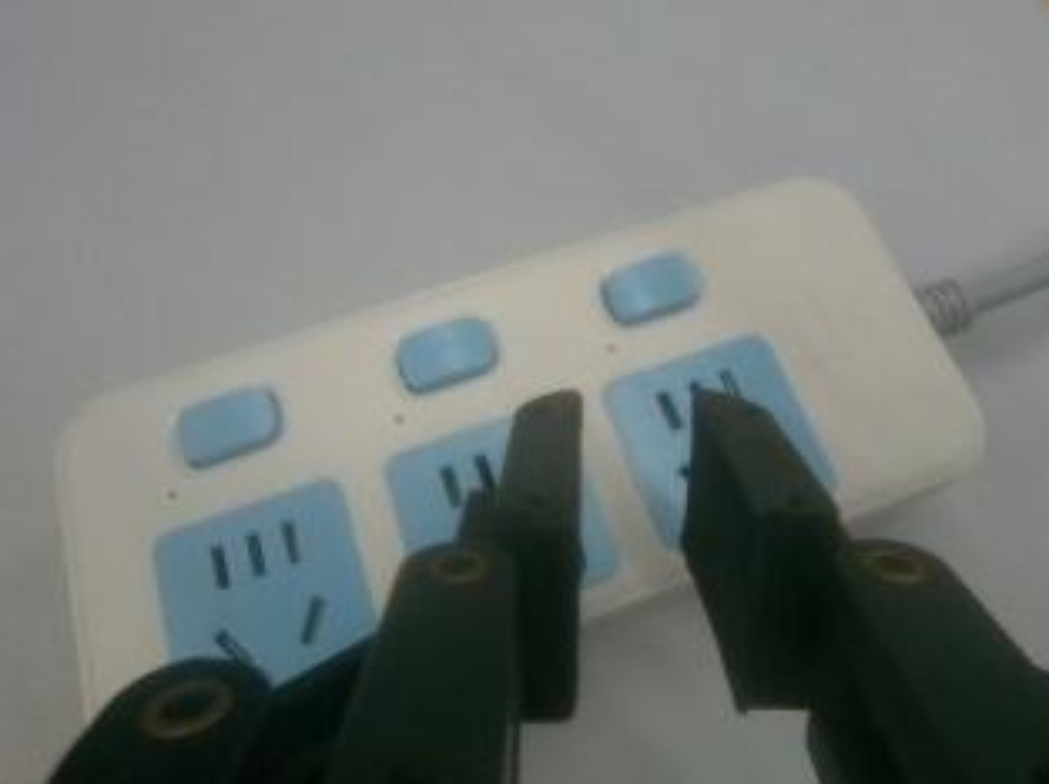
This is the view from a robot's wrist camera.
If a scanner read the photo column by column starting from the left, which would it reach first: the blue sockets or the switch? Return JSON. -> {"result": "the blue sockets"}
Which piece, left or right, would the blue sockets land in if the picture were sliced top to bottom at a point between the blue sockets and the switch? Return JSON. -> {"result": "left"}
